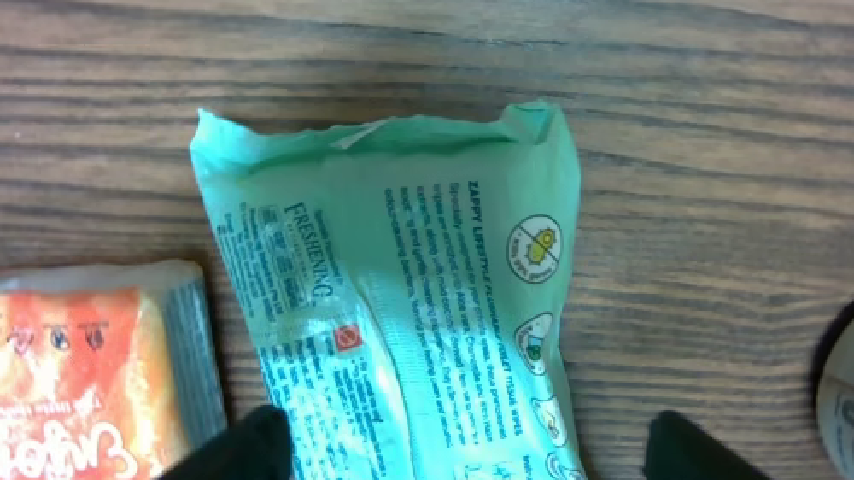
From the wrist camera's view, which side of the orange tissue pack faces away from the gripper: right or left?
left
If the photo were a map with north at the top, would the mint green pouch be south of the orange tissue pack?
no
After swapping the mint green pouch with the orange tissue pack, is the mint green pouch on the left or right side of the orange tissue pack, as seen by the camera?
left
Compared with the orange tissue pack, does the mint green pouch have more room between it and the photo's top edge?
no
